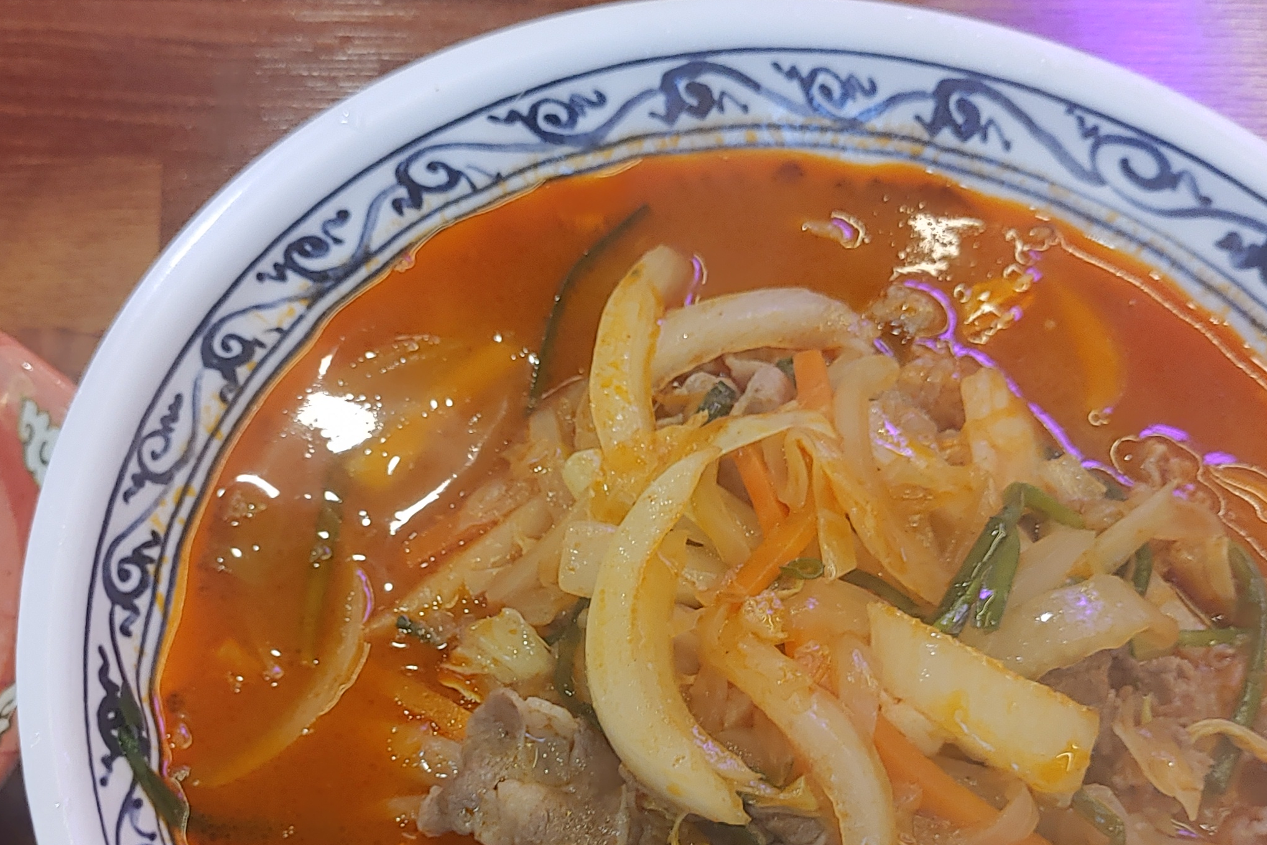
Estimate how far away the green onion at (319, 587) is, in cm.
31.3
